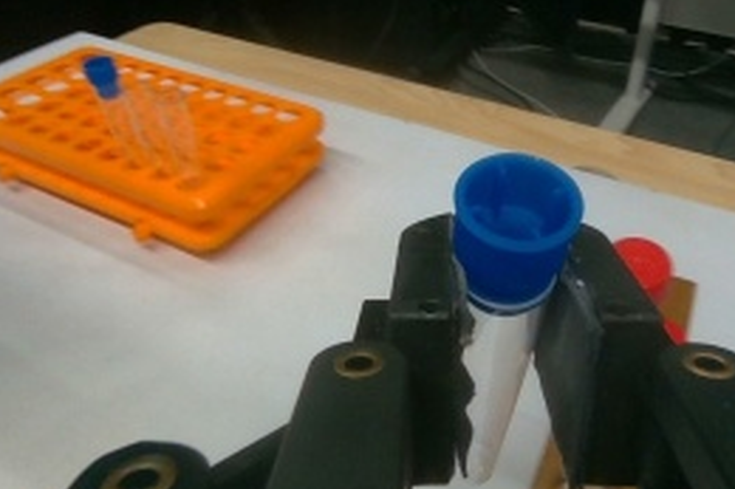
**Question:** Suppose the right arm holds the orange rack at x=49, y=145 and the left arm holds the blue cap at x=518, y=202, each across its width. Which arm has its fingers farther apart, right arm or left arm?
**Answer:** Right arm.

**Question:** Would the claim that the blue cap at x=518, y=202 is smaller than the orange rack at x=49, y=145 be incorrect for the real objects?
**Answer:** No.

